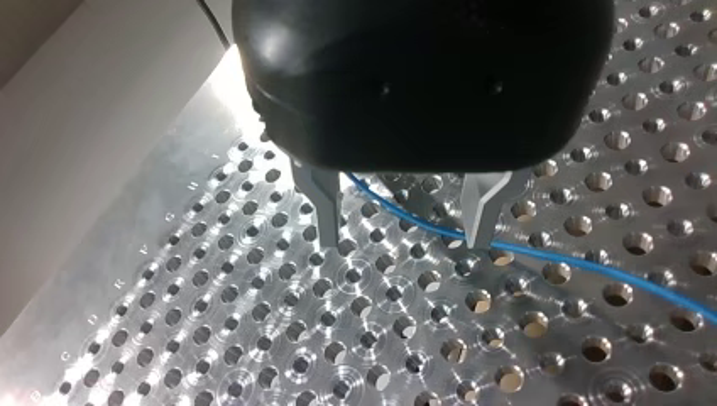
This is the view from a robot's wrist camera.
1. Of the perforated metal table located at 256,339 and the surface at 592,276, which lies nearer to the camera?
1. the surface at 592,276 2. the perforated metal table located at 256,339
1
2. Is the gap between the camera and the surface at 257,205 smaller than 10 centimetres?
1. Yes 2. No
2
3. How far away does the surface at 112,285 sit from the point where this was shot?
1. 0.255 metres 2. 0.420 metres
1
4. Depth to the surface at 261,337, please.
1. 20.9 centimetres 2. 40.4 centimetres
1
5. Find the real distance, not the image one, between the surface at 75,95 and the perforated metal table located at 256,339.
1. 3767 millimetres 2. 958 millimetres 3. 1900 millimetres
3
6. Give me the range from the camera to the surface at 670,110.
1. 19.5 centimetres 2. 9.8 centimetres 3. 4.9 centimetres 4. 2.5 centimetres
1
